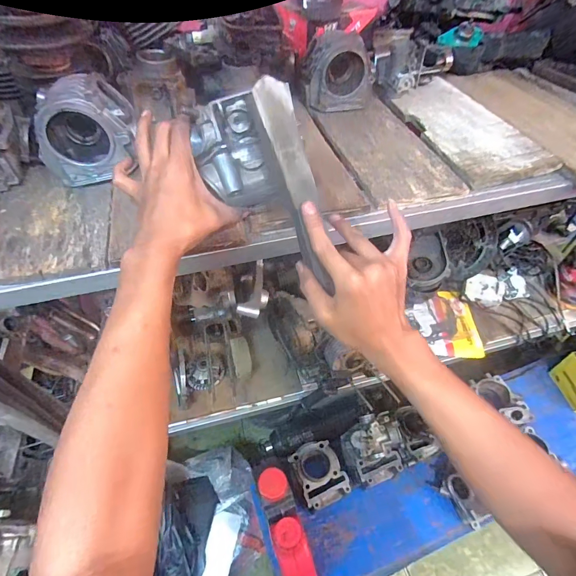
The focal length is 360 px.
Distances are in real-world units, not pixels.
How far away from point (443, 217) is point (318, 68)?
364 millimetres

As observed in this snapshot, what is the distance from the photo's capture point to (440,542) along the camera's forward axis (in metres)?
0.78

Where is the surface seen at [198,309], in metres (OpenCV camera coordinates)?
(-0.216, 0.051, 0.856)

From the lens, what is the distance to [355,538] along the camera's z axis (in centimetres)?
76.3

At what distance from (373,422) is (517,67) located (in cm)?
85.9

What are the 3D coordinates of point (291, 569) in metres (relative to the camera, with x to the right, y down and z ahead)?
(0.005, 0.462, 0.585)

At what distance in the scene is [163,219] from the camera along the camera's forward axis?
0.35m

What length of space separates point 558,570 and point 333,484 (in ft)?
1.67

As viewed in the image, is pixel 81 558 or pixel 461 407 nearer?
pixel 81 558

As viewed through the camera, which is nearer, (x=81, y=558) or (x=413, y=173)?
(x=81, y=558)

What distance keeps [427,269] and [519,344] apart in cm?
34.5

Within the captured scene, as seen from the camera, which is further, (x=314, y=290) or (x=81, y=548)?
(x=314, y=290)

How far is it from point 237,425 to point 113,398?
3.747 feet

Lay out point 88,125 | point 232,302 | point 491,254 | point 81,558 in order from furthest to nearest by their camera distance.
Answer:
point 491,254, point 232,302, point 88,125, point 81,558

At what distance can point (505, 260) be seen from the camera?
1.12 meters

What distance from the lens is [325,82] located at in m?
0.68

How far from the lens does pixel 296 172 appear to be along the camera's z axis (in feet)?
1.10

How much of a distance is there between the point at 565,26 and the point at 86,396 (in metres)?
1.05

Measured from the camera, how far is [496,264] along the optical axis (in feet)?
3.56

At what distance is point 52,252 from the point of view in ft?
1.42

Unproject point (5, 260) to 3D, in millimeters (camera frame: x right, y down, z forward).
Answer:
(-335, -33, 422)

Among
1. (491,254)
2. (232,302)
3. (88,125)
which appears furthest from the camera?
(491,254)

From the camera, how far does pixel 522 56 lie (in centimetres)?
79.7
